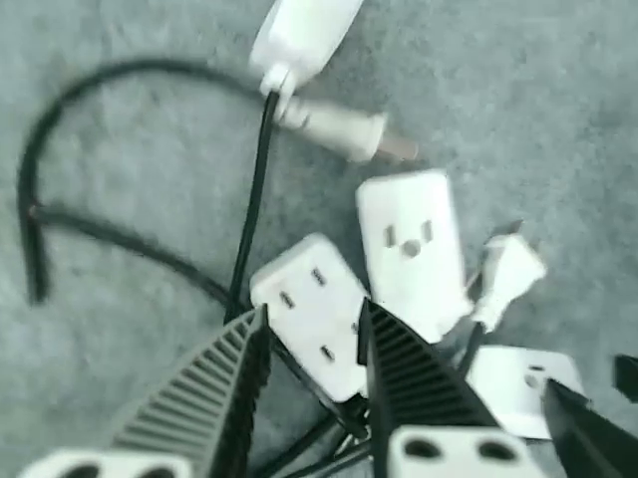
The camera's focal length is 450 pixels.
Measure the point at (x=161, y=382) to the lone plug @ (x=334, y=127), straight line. Approximately 9.6 cm.
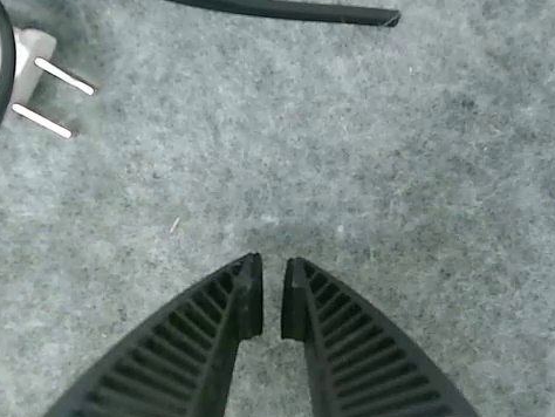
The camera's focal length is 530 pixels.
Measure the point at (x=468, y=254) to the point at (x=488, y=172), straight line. Approximately 2.3 cm.
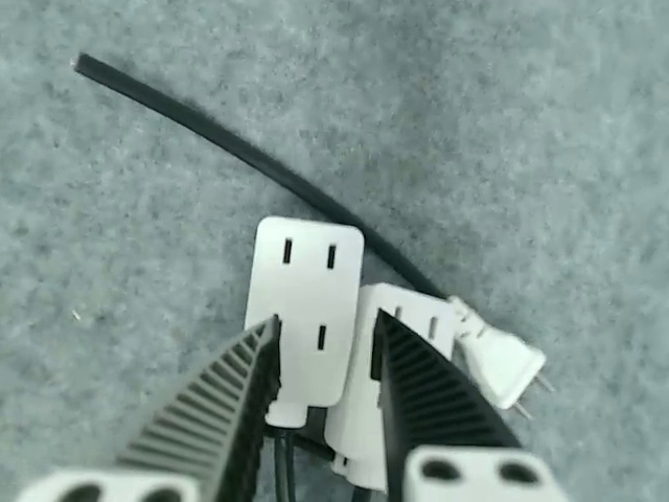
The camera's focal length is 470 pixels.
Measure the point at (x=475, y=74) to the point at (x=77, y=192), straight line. Approximately 13.8 cm.
